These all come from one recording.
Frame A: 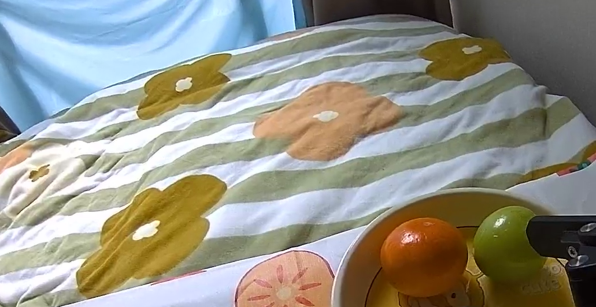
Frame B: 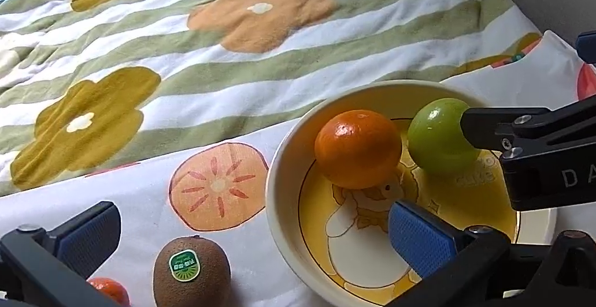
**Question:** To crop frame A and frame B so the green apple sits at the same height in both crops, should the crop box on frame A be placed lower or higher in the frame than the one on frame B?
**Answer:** lower

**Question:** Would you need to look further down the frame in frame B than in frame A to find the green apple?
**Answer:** no

